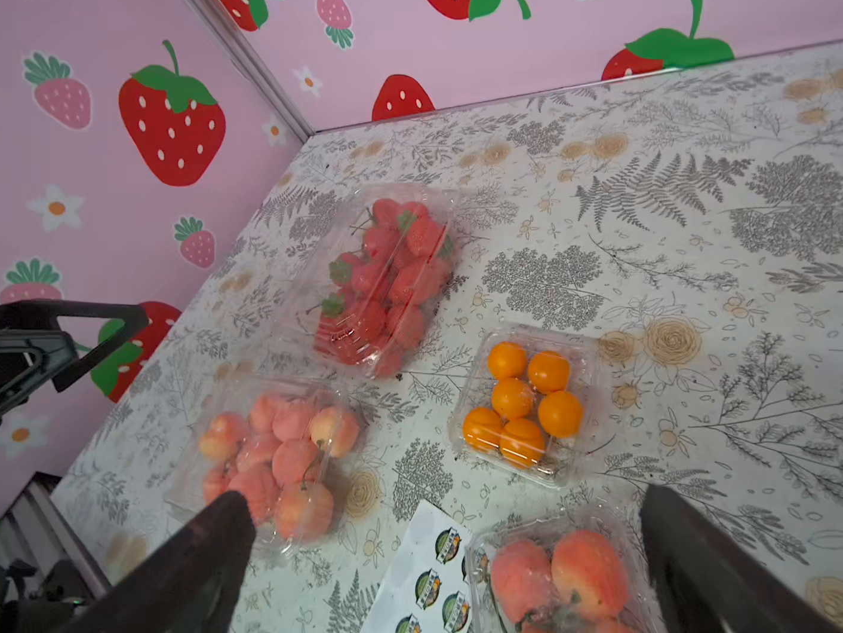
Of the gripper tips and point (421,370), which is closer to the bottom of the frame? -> The gripper tips are nearer the bottom of the frame than point (421,370).
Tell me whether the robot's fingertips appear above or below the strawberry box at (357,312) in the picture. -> In the picture, the robot's fingertips are below the strawberry box at (357,312).
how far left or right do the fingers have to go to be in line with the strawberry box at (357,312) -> Lining my fingers up with the strawberry box at (357,312) takes a sideways move of 0.089 m left.
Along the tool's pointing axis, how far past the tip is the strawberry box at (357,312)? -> The strawberry box at (357,312) lies ahead of the gripper tips, along the gripper axis, by 0.285 m.
